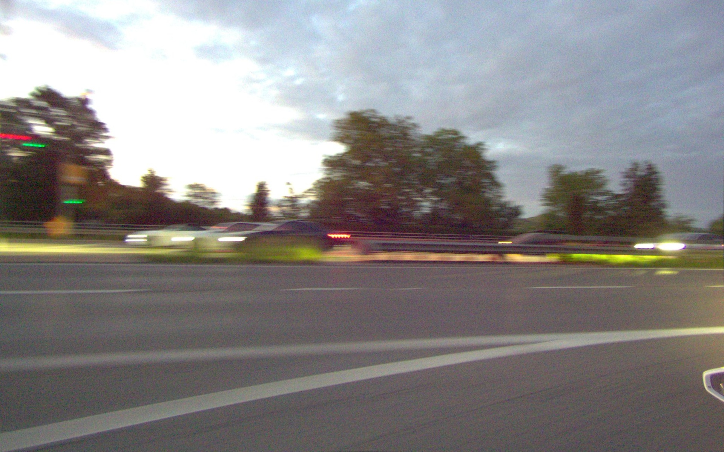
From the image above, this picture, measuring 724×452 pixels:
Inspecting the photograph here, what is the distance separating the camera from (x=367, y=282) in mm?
8699

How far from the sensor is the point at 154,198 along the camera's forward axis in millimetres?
36110

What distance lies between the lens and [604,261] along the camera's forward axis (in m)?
15.5

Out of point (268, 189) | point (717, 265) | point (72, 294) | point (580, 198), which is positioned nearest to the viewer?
point (72, 294)

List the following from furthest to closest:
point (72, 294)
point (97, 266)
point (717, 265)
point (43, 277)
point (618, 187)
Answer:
point (618, 187) → point (717, 265) → point (97, 266) → point (43, 277) → point (72, 294)

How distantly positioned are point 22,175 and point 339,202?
958 inches

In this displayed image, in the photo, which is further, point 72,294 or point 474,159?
point 474,159

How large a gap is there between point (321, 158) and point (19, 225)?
73.5ft

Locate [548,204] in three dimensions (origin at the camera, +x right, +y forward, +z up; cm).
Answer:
(2589, 5240, 332)

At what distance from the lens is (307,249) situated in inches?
515

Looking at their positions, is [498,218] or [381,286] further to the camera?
[498,218]

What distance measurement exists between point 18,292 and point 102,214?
37164 millimetres

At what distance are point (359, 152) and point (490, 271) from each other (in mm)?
24883

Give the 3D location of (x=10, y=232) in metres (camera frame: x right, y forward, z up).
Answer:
(-23.07, 24.16, -0.23)

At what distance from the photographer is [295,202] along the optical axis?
41.1 meters

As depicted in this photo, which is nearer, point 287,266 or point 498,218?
point 287,266

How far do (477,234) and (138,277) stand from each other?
1363 inches

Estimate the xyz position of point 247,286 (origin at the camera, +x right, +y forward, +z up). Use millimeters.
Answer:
(-2367, 7513, -1129)

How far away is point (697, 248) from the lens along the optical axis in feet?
54.1

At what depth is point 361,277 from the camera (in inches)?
369

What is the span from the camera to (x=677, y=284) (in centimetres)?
1012

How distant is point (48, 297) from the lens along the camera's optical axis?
6210 millimetres

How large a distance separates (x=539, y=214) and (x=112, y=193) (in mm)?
53086
